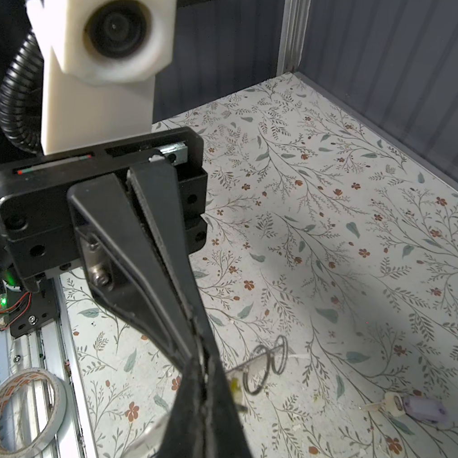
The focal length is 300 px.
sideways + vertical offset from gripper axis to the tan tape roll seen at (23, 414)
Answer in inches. 9.4 in left, 12.4 in down
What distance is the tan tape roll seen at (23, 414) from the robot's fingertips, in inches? about 17.0 in
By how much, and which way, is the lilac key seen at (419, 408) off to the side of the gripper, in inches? 10.2 in right
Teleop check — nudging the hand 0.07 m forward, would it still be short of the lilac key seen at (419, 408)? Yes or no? yes
